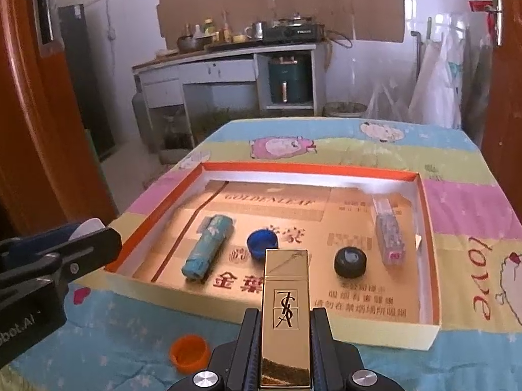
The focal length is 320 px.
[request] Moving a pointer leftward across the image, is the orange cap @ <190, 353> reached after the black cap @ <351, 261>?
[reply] yes
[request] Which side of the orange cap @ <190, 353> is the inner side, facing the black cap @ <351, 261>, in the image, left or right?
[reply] right
